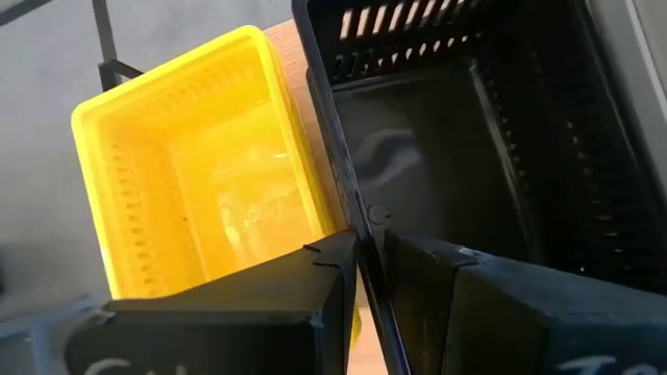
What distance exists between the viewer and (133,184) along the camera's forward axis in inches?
7.91

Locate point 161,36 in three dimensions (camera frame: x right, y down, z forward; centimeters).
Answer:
(-68.2, -59.9, 130.3)

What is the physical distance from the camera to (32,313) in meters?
1.36

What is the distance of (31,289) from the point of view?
4.506ft

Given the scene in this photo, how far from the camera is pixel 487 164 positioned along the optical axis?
0.644ft

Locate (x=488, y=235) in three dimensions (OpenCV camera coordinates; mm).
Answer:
(86, 26, 189)

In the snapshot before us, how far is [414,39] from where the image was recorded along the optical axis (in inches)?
6.82

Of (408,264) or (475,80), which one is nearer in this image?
(408,264)

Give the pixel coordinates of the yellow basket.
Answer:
(197, 177)

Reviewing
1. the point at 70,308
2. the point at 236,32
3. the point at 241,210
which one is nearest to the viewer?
the point at 236,32

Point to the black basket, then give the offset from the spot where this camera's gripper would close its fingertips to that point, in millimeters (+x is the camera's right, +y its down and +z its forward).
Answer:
(460, 156), offset (62, -39, 86)

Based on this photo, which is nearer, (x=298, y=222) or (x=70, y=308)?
(x=298, y=222)

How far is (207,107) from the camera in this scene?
0.21m

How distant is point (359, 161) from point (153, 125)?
0.428 ft

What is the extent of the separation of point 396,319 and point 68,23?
191.1cm

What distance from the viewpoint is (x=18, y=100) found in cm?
144.9

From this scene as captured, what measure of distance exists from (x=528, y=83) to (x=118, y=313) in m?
0.20

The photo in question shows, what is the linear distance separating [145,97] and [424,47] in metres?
0.16

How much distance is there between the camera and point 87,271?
4.366 feet
